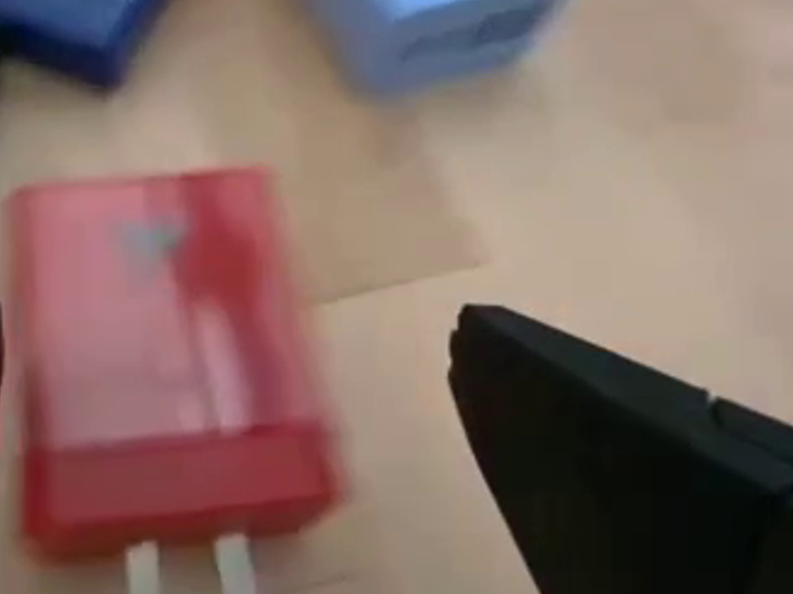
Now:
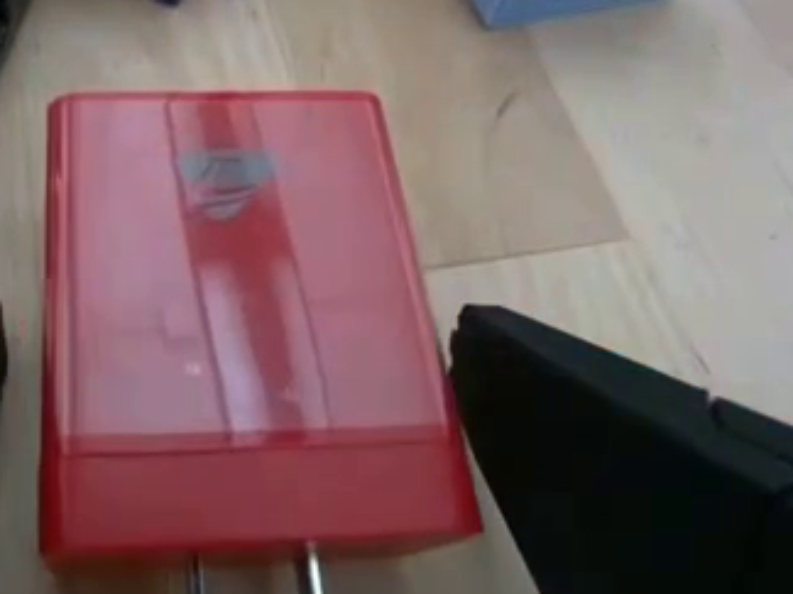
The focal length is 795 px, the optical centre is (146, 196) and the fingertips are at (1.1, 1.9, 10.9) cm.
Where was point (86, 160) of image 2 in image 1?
[40, 237]
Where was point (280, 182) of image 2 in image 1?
[192, 243]
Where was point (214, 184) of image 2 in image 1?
[139, 249]
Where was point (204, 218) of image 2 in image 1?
[134, 275]
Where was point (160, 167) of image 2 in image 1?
[97, 238]
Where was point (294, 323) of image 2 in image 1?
[209, 350]
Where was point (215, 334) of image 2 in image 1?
[149, 360]
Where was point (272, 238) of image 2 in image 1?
[189, 286]
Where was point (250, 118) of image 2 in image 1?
[166, 195]
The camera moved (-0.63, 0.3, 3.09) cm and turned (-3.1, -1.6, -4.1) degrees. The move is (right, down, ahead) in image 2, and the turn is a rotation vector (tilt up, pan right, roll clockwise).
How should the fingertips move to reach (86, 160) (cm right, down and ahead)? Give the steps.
Same point in image 1: (40, 237)
Lens distortion: small
Corrected for the turn = (40, 237) rotated by (3.1, 1.6, 4.1) degrees = (61, 187)
Parallax in y = 187 - 160 = 27 px
Pixels from centre = 187 - 196 = -9 px
Depth = (focal length * move down - pixels from centre * move ahead) / parallax = (795 * 0.3 - (-9) * 3.09) / 27 = (238.5 - (-27.81)) / 27 = 266.31 / 27 = 9.9 cm
Right of the camera = (x - centre x) * depth / focal length = (86 - 146) * 9.9 / 795 = -0.7 cm
Down from the camera = (y - centre y) * depth / focal length = (160 - 196) * 9.9 / 795 = -0.4 cm
From the fingertips = (right, down, depth) - fingertips = (-0.7, -0.4, 9.9) - (1.1, 1.9, 10.9) = (-1.8, -2.3, -1.0) cm
Would closing now pinch that exact spot? no
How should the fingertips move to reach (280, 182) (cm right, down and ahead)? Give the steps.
Same point in image 1: (192, 243)
Lens distortion: small
Corrected for the turn = (192, 243) rotated by (3.1, 1.6, 4.1) degrees = (212, 204)
Parallax in x = 212 - 280 = -68 px
Pixels from centre = 212 - 146 = 66 px
Depth = (focal length * move right - pixels from centre * move ahead) / parallax = (795 * (-0.63) - 66 * 3.09) / (-68) = (-500.85 - 203.94) / (-68) = -704.79 / (-68) = 10.4 cm
Right of the camera = (x - centre x) * depth / focal length = (280 - 146) * 10.4 / 795 = 1.8 cm
Down from the camera = (y - centre y) * depth / focal length = (182 - 196) * 10.4 / 795 = -0.2 cm
From the fingertips = (right, down, depth) - fingertips = (1.8, -0.2, 10.4) - (1.1, 1.9, 10.9) = (0.7, -2.1, -0.5) cm
Would closing now pinch that exact spot? no
